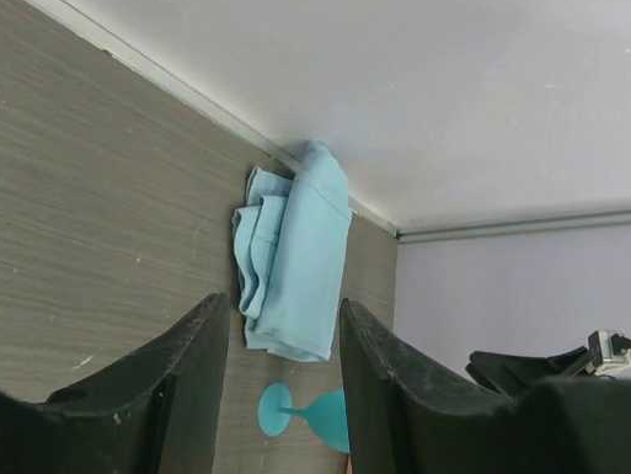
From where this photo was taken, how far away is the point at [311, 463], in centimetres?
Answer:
75.2 centimetres
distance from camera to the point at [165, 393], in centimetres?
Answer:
7.4 centimetres
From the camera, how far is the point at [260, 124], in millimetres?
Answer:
722 millimetres
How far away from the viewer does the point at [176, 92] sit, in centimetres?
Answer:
60.6 centimetres
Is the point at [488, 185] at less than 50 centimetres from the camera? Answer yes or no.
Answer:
no
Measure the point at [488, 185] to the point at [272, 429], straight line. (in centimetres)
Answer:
54.8 centimetres
